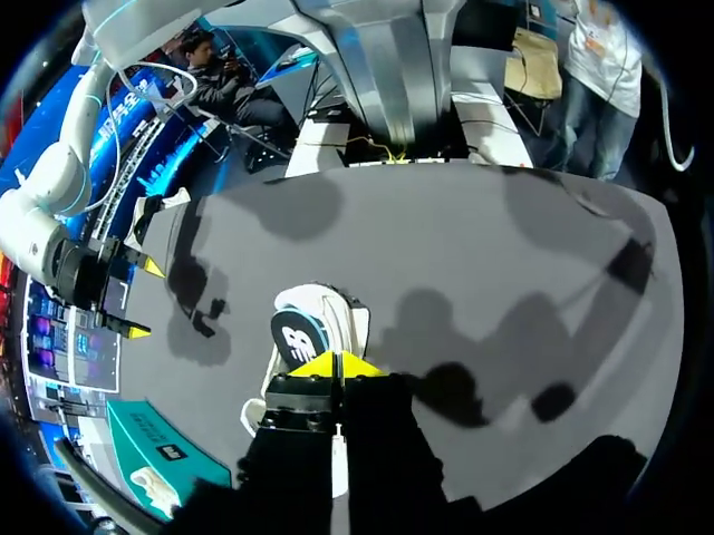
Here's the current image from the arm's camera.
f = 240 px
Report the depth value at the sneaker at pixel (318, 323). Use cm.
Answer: 21.9
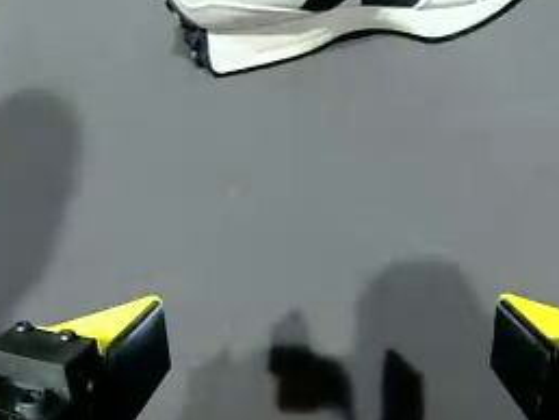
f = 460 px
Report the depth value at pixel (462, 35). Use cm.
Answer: 29.5
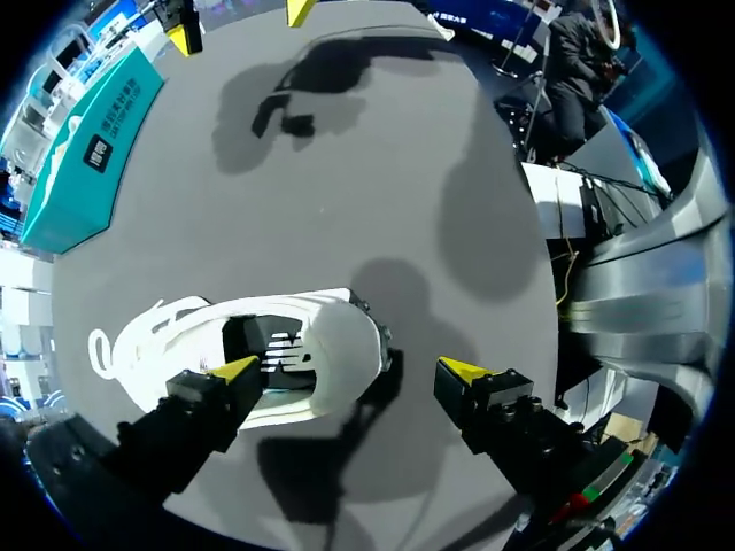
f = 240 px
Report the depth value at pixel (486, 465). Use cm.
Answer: 18.8
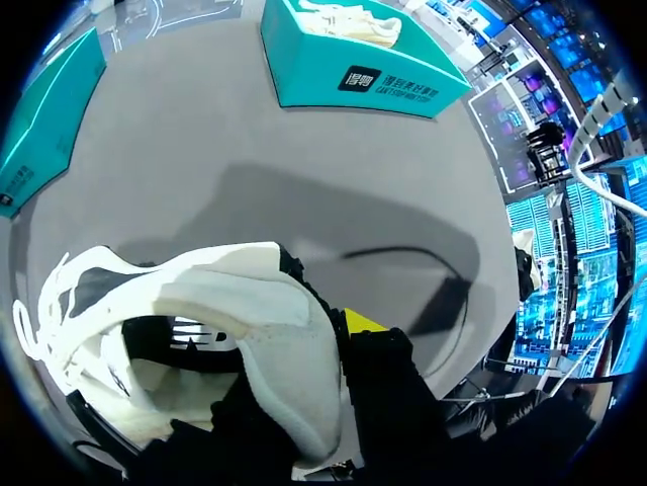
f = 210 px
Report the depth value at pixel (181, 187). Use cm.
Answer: 22.1
